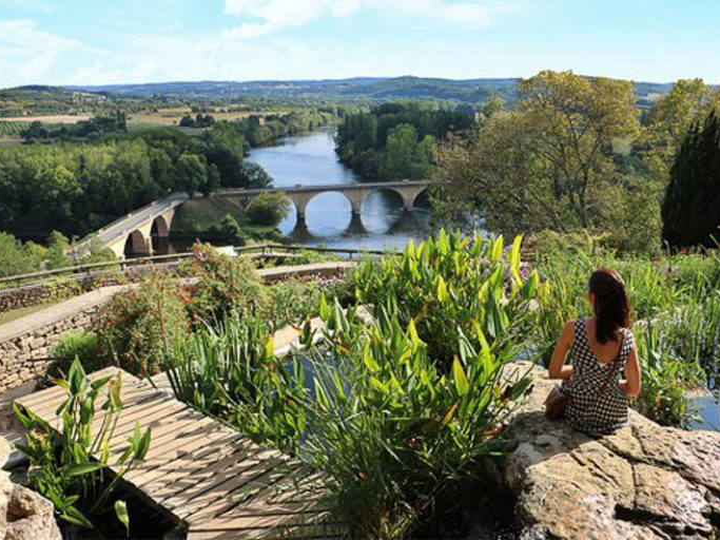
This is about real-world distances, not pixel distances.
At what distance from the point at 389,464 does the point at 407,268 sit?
6.58 feet

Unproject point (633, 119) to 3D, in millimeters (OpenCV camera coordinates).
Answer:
(7779, -4280, 18108)

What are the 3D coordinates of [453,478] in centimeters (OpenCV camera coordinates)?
(41, 91, 278)

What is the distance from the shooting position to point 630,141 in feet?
70.6

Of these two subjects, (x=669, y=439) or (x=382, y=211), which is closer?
(x=669, y=439)

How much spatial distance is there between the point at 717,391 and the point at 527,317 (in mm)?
1245

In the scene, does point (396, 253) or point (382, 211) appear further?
point (382, 211)

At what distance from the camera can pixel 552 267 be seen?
5.73 m

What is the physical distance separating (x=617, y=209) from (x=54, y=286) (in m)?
14.1

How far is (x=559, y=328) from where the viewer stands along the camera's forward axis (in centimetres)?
445

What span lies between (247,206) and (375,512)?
189 ft

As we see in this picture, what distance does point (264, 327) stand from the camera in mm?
4948

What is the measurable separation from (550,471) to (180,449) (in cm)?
203

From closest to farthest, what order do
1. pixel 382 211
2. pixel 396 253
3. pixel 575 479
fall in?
1. pixel 575 479
2. pixel 396 253
3. pixel 382 211

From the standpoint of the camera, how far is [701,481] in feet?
8.21

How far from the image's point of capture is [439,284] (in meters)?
3.84

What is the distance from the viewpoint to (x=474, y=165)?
60.6 feet

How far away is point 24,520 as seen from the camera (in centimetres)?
251

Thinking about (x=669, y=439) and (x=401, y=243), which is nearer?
(x=669, y=439)

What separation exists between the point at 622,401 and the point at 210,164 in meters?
66.9

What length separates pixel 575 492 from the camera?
95.2 inches

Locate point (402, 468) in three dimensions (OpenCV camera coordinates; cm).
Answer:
(18, 86, 278)

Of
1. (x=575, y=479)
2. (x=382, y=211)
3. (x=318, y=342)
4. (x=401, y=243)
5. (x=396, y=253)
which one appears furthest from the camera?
(x=382, y=211)
